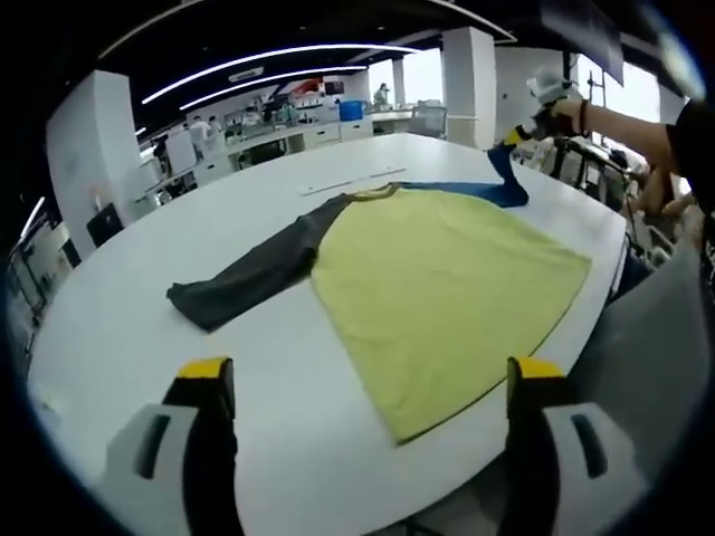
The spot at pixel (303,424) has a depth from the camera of 0.157 m.
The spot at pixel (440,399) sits 0.167 m from the camera.
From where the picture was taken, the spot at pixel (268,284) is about 0.294 m away.
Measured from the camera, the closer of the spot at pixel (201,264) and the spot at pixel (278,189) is the spot at pixel (201,264).
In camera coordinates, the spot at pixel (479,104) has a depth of 3.167 m.
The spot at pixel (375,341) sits 0.220 m from the camera.
